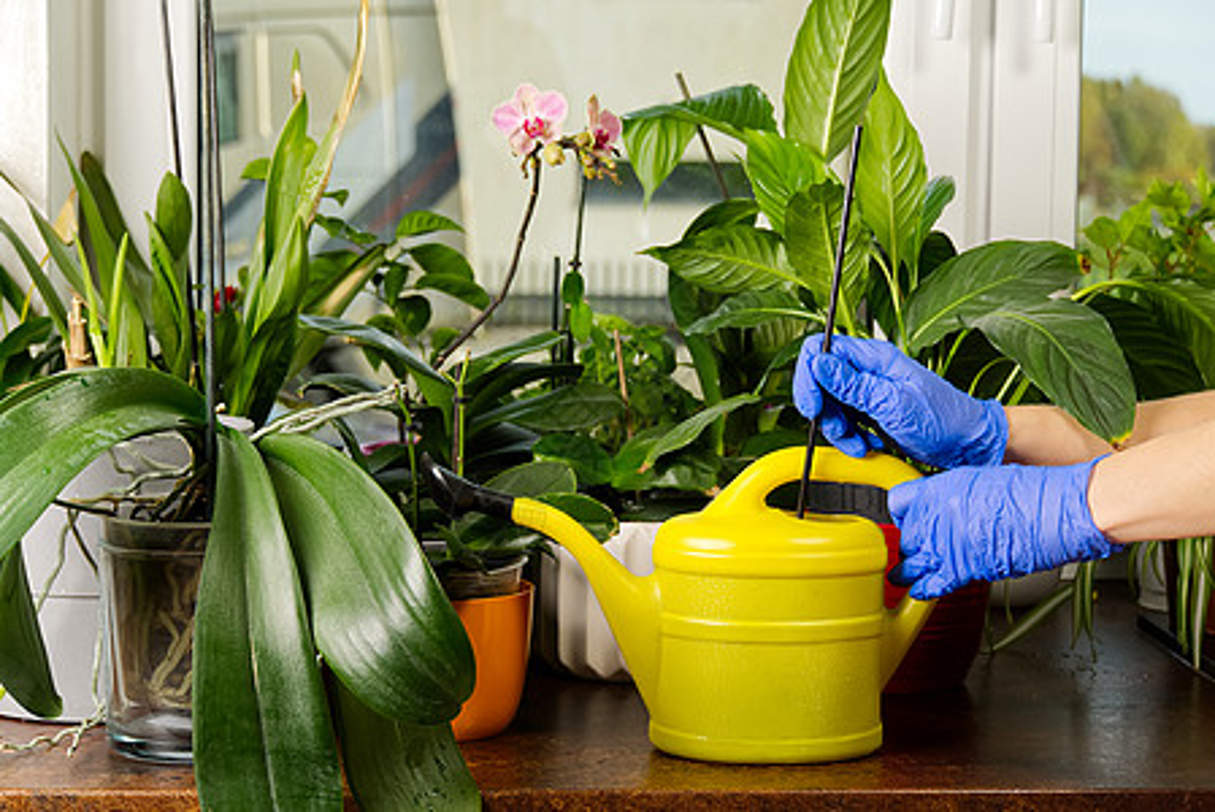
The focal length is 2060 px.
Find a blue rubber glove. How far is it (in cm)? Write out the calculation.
Pixel: (991, 526)
Edges: (902, 539), (1086, 510)
Size in the image = sqrt((1086 - 902)^2 + (539 - 510)^2) = 186 px
True size ≈ 13.7 cm
Distance from the camera = focal length * true size / size in the image = 2060 * 13.7 / 186 = 151.7 cm
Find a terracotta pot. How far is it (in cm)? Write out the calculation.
Pixel: (496, 661)
Edges: (483, 737), (520, 583)
Size in the image = sqrt((520 - 483)^2 + (737 - 583)^2) = 158 px
True size ≈ 11.9 cm
Distance from the camera = focal length * true size / size in the image = 2060 * 11.9 / 158 = 155.2 cm
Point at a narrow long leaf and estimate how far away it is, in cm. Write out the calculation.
Pixel: (388, 580)
Edges: (288, 437), (442, 721)
Size in the image = sqrt((442 - 288)^2 + (721 - 437)^2) = 323 px
True size ≈ 20.6 cm
Distance from the camera = focal length * true size / size in the image = 2060 * 20.6 / 323 = 131.4 cm
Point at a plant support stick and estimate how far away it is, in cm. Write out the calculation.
Pixel: (832, 307)
Edges: (799, 518), (859, 125)
Size in the image = sqrt((859 - 799)^2 + (518 - 125)^2) = 398 px
True size ≈ 28.5 cm
Distance from the camera = focal length * true size / size in the image = 2060 * 28.5 / 398 = 147.5 cm
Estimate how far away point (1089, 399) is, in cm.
150.0
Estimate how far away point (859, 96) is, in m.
1.753
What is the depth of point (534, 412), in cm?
174.5
